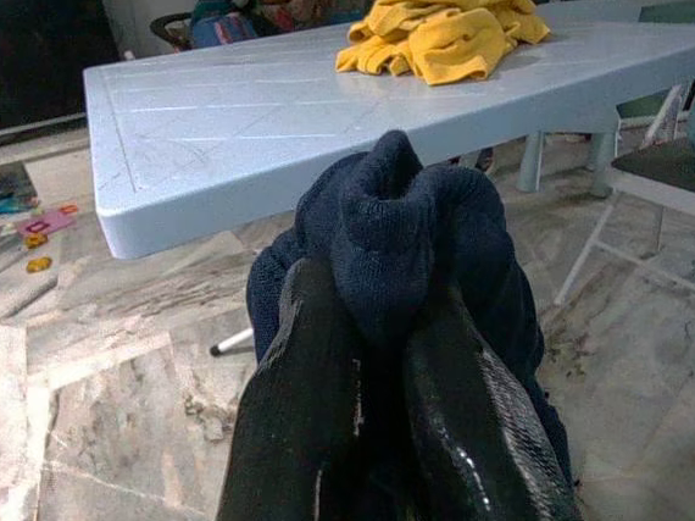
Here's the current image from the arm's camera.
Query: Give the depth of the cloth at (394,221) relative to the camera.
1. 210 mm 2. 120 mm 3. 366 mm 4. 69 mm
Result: 4. 69 mm
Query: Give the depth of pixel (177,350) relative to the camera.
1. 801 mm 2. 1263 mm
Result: 2. 1263 mm
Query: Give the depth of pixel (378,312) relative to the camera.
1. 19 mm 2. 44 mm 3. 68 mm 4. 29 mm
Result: 3. 68 mm
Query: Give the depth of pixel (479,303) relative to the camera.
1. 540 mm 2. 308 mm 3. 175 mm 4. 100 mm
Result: 4. 100 mm
